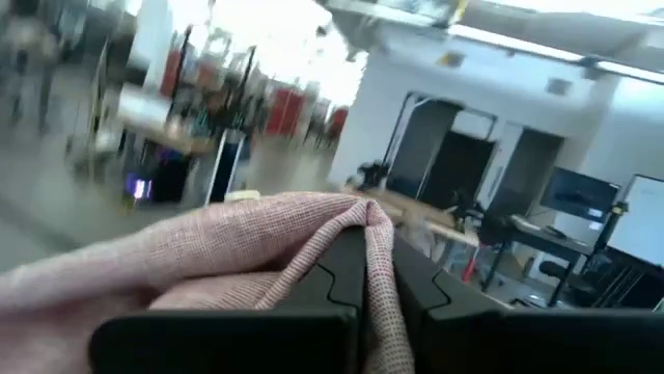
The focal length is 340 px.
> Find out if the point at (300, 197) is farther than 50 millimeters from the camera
Yes
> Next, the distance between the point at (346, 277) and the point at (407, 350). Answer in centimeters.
1.9 centimeters
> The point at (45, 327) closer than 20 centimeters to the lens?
Yes
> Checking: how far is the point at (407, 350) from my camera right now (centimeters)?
6.8 centimeters
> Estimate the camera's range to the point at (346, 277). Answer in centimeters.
7.0 centimeters
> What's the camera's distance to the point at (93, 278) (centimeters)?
10.8 centimeters
